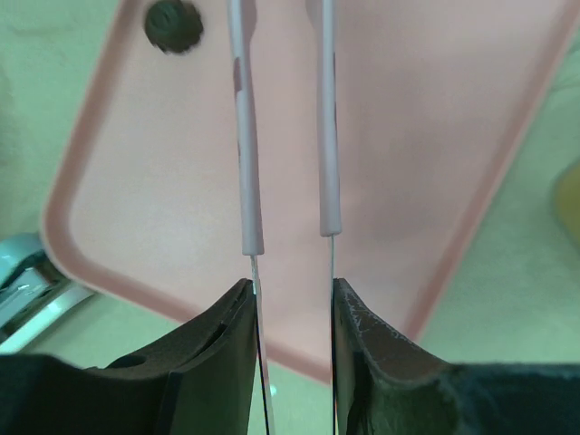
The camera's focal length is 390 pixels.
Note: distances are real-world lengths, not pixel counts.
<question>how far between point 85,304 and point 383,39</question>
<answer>229 millimetres</answer>
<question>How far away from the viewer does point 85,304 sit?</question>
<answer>238 millimetres</answer>
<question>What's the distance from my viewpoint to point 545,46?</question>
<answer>204 millimetres</answer>
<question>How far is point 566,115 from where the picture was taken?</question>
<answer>209 millimetres</answer>
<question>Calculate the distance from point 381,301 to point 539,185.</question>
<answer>114 millimetres</answer>
